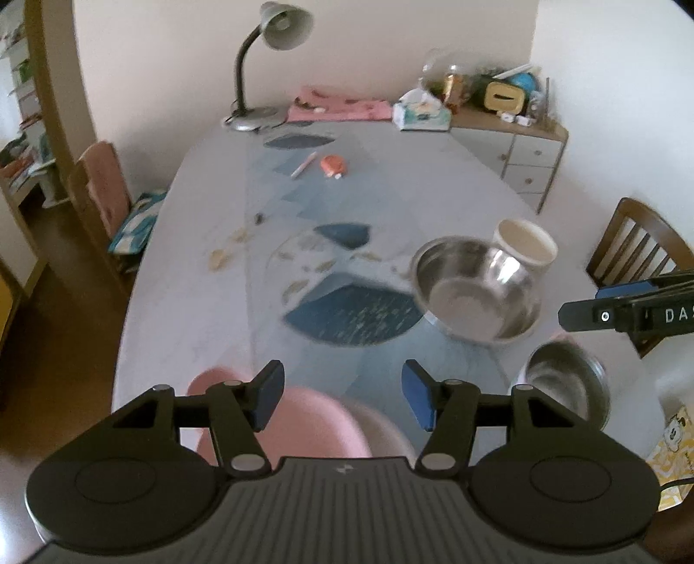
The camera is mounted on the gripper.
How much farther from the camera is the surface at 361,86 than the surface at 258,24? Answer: 10.7 inches
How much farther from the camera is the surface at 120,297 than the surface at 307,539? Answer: 53.8 inches
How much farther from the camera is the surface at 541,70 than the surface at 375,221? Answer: 17.6 inches
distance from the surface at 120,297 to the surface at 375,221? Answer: 58.5 inches
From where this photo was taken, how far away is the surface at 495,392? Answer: 14.0 inches
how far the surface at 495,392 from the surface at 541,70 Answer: 59.0 inches
